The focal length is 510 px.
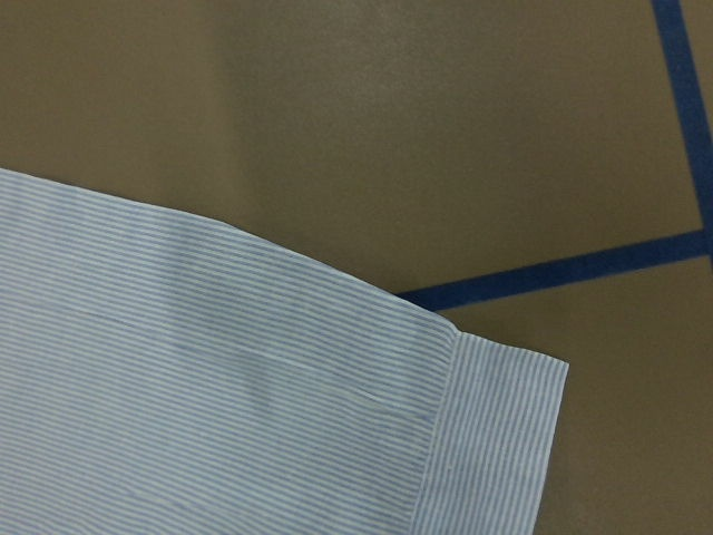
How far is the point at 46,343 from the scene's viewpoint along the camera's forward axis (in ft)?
0.722

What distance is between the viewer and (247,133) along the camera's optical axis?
0.696 feet

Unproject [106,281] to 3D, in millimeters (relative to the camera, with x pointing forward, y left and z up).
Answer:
(217, 106, -7)

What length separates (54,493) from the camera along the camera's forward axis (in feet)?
0.717

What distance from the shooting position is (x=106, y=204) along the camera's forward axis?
0.715ft

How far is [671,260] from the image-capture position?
19.3 centimetres

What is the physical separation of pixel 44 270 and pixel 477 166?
0.613 feet

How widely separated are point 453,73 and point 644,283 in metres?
0.109

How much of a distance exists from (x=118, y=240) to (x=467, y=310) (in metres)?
0.147

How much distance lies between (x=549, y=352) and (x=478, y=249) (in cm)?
4.8

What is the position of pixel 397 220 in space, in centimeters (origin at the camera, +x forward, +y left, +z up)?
(20.5, -1.6, 1.8)

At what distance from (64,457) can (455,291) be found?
179 mm

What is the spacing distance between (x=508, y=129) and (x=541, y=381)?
97 mm

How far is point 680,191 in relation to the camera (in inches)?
7.61

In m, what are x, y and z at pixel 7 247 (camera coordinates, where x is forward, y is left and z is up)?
(0.223, 0.152, 0.008)

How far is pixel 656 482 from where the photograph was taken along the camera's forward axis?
0.635 feet

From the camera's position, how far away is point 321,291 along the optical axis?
0.204 meters

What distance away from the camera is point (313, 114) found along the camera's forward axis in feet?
0.686
